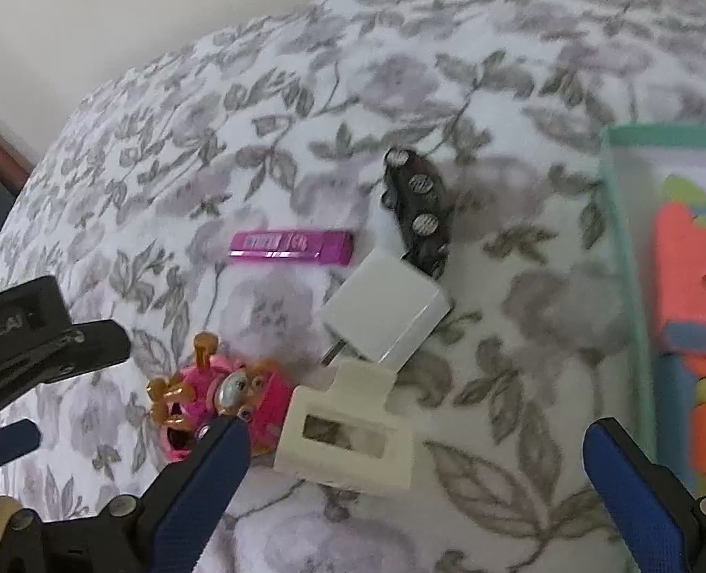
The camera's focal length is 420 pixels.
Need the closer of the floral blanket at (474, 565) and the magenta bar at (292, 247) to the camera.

floral blanket

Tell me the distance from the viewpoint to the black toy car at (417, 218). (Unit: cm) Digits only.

17.5

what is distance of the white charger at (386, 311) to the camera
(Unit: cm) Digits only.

16.9

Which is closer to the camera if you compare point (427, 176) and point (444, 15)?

point (427, 176)

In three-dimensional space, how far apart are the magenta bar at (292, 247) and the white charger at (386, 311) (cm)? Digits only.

7.8

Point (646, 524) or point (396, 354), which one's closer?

point (646, 524)

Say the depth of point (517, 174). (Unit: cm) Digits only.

20.2

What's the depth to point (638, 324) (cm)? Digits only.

12.5

